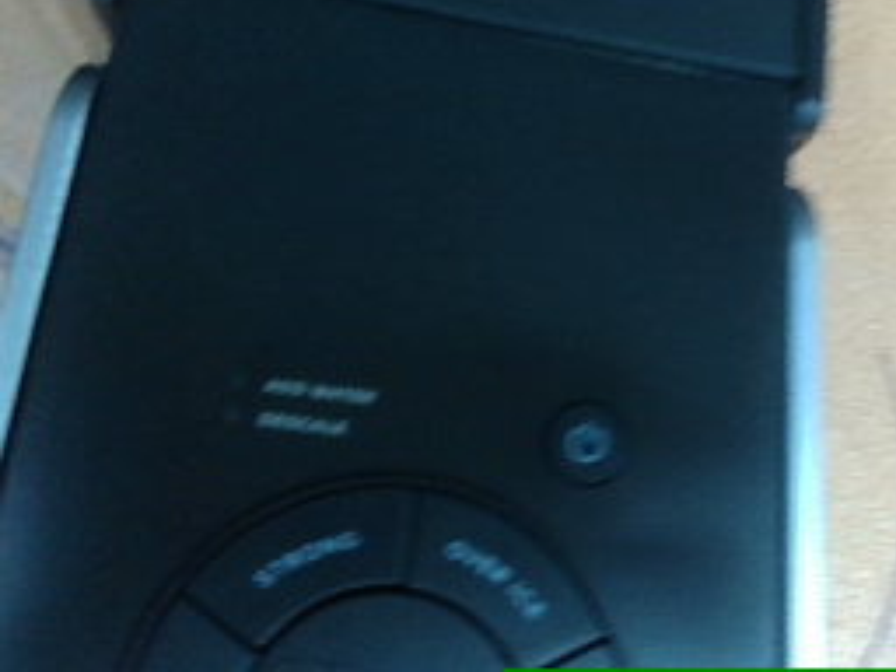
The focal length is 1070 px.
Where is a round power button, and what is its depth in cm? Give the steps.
Pixel: (586, 435)
Opposite edges: (576, 408), (594, 479)
Apparent span = sqrt((594 - 576)^2 + (479 - 408)^2) = 73 px
Actual span: about 1.1 cm
Distance = focal length * actual span / apparent span = 1070 * 1.1 / 73 = 16.1 cm
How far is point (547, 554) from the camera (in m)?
0.151
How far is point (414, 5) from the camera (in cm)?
17.3
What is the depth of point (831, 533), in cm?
47.1
